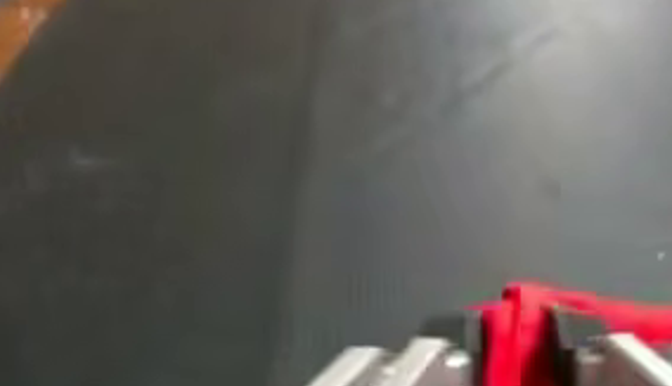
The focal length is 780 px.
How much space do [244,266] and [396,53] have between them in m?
0.160

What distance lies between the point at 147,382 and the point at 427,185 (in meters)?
0.122

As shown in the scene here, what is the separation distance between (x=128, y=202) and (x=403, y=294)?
0.107 meters

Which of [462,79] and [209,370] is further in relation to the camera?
[462,79]

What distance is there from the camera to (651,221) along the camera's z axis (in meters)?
0.280

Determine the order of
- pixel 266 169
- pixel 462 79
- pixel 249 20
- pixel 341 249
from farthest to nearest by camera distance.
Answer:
pixel 249 20 → pixel 462 79 → pixel 266 169 → pixel 341 249

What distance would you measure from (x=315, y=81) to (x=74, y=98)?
0.101 metres

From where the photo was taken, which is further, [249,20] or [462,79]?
[249,20]

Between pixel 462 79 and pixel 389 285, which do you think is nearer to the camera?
pixel 389 285

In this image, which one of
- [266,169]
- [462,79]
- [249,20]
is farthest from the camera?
[249,20]

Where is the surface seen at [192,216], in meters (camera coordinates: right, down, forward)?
(-0.048, 0.008, 0.288)

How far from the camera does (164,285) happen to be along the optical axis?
26.1 centimetres

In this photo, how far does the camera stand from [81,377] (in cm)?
23.4

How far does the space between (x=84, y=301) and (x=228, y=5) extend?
0.701 feet

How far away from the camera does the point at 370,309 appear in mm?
250

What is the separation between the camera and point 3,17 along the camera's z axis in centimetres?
41.2

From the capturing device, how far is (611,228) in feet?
0.908

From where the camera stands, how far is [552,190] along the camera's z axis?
0.295 metres

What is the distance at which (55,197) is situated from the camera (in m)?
0.298

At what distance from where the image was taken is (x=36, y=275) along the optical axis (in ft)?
0.877

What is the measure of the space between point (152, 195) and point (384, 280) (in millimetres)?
94

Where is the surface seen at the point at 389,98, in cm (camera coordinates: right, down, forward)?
(2.5, -4.3, 35.1)

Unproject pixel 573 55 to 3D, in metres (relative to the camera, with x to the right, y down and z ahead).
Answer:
(0.121, -0.070, 0.380)
